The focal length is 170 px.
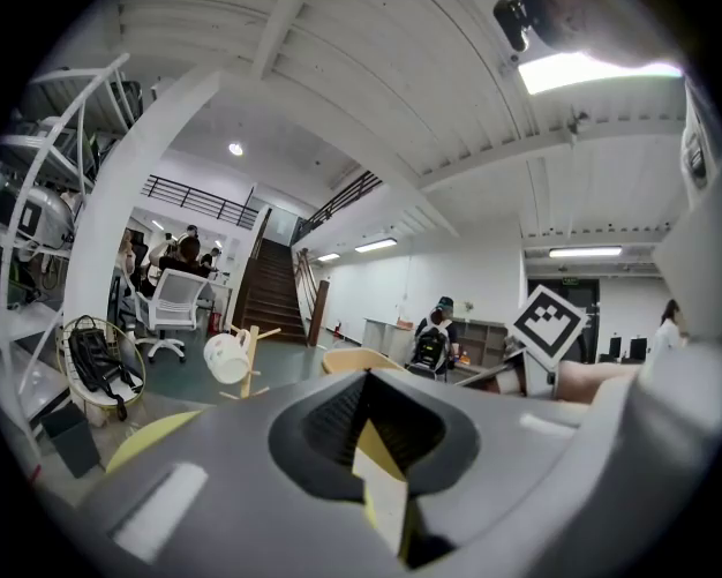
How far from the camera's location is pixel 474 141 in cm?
116.8

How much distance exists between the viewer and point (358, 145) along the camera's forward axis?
1.367 meters

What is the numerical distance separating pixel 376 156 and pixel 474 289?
2.157 m

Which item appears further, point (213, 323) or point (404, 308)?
point (404, 308)

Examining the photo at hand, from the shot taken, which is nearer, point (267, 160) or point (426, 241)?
point (426, 241)

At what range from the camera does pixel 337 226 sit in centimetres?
350.0

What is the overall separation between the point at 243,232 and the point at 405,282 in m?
5.761

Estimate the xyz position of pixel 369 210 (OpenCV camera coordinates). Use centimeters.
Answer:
(13.8, -126.2, 264.1)

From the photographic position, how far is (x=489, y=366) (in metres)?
1.798

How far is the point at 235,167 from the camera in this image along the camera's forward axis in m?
4.959

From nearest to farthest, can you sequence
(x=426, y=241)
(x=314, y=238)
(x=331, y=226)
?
(x=426, y=241) → (x=331, y=226) → (x=314, y=238)

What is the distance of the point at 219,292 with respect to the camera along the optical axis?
2260 millimetres

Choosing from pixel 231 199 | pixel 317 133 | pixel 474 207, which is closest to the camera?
pixel 317 133

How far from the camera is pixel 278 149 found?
4.551 meters

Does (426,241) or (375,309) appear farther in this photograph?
(375,309)

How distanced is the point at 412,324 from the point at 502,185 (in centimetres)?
232.1

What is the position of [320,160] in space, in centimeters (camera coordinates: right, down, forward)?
(-141.5, -441.2, 509.2)

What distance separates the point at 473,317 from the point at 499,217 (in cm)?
157.7

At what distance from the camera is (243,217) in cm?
541.9

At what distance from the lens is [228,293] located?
237.5 centimetres

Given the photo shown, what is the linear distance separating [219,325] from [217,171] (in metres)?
6.232

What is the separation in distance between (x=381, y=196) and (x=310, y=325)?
2534 millimetres

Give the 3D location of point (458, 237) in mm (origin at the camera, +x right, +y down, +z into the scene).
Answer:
(1647, -877, 2645)
